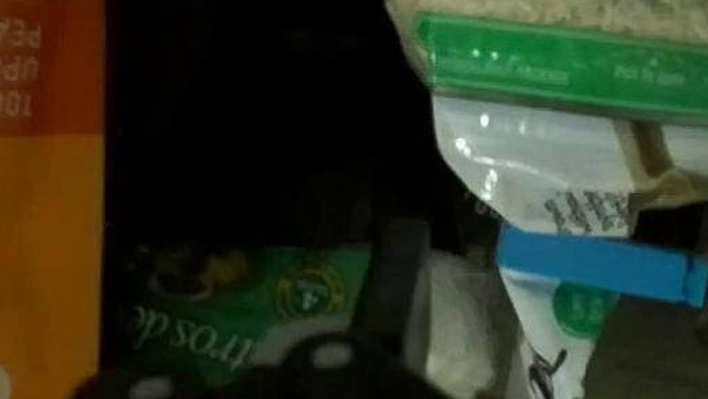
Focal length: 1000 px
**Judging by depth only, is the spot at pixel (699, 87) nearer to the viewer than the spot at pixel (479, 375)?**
yes

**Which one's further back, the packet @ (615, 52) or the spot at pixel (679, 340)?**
The spot at pixel (679, 340), I'd say.

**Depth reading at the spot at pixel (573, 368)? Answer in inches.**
11.3 inches from the camera.

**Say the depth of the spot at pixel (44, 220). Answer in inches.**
9.7 inches.

